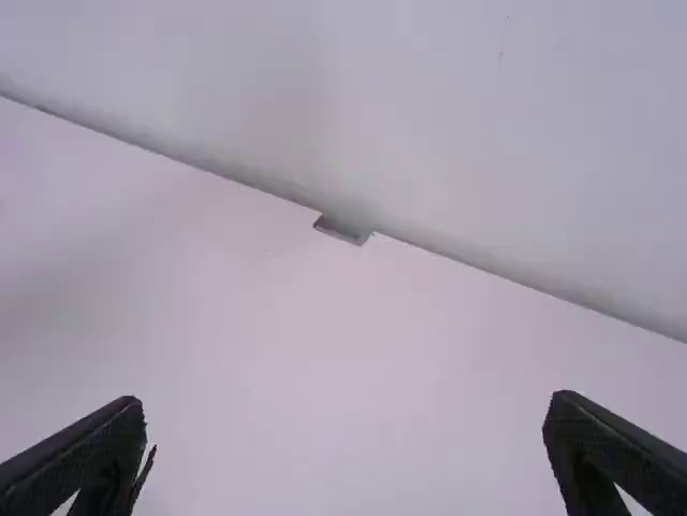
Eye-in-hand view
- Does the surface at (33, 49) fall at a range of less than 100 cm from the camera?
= Yes
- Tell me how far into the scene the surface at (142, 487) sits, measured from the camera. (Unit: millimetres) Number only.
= 287
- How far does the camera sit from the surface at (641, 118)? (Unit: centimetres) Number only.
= 31.8
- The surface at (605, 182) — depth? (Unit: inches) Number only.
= 14.1
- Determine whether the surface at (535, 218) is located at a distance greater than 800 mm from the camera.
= No
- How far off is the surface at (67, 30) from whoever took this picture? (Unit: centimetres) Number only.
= 55.8
